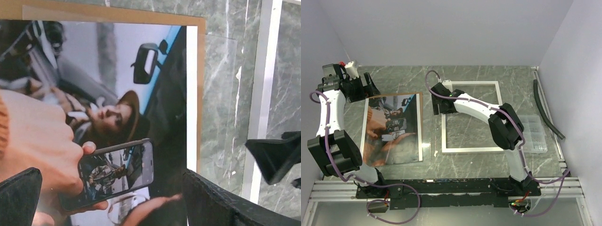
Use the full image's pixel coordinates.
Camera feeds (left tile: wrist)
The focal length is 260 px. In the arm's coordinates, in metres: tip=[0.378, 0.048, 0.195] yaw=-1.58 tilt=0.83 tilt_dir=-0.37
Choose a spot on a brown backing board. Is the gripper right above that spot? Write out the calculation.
Brown backing board: pixel (78, 12)
Spot straight below the gripper: (62, 140)
Offset right in the picture ≈ 0.020 m
Offset up in the picture ≈ 0.153 m
Picture right, in the arm's axes = (cos(yaw), sin(yaw)) = (cos(-1.58), sin(-1.58)) = (-0.009, -1.000)
Picture up, in the arm's axes = (-sin(yaw), cos(yaw)) = (1.000, -0.009)
Move = offset right × picture right + offset up × picture up = 0.020 × (-0.009, -1.000) + 0.153 × (1.000, -0.009) = (0.153, -0.021) m
New position = tip + move = (0.378, 0.048) + (0.153, -0.021) = (0.531, 0.027) m
Distance to move = √(0.153² + (-0.021)²) = 0.154 m
Lined up (within 0.02 m)? 0.154 ≥ 0.02, so no
